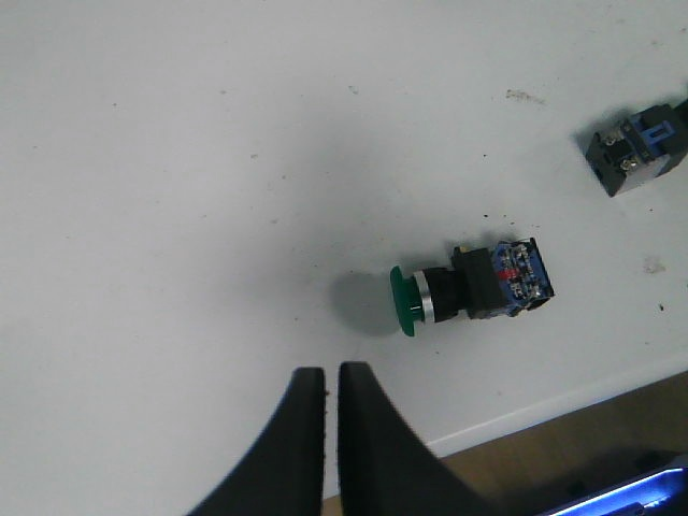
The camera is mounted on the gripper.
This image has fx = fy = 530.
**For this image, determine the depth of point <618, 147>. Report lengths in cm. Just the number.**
27.3

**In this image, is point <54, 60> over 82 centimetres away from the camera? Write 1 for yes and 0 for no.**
0

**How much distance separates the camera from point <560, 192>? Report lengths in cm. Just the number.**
30.4

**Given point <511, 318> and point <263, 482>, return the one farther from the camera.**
point <511, 318>

